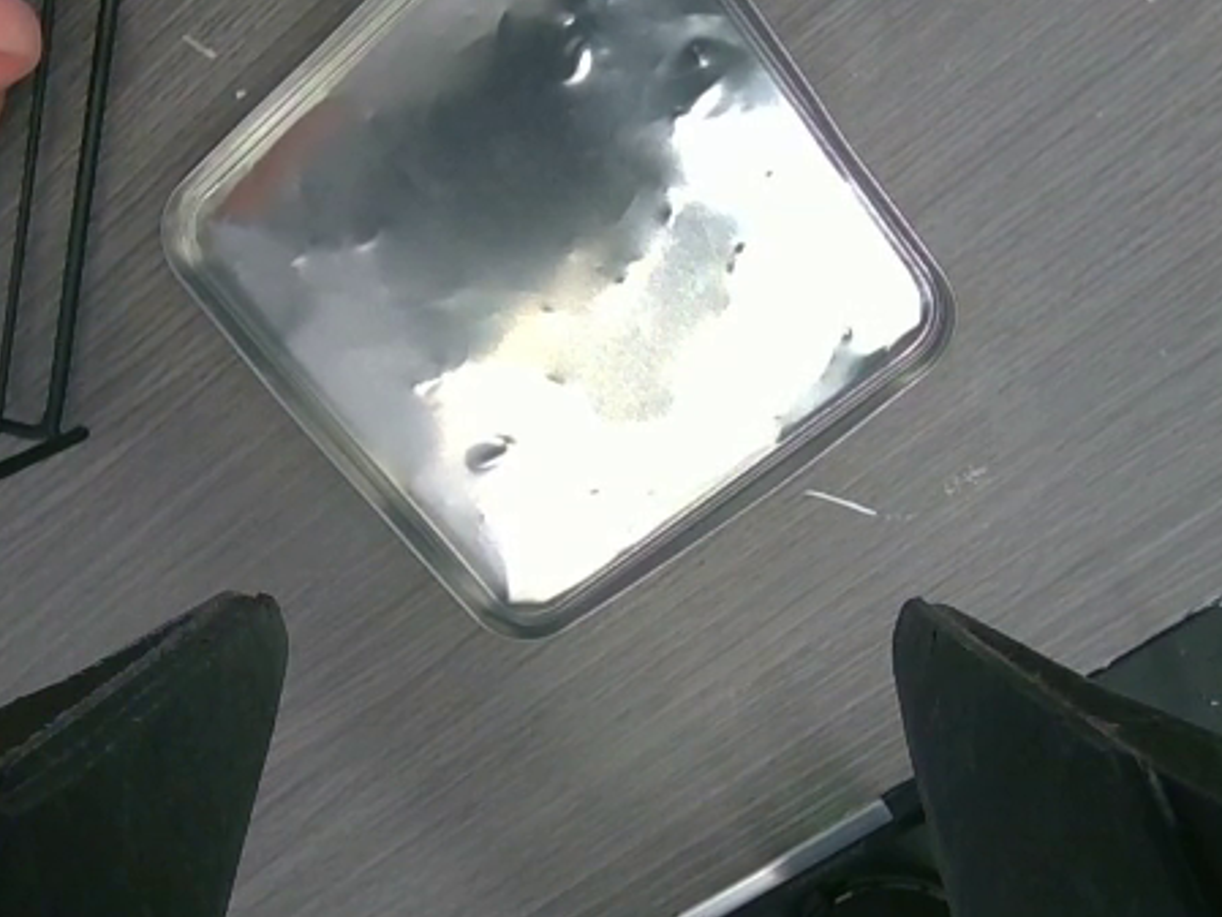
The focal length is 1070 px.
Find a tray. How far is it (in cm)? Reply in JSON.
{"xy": [548, 246], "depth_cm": 32.8}
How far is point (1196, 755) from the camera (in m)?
0.088
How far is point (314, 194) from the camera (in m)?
0.328
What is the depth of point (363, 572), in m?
0.366
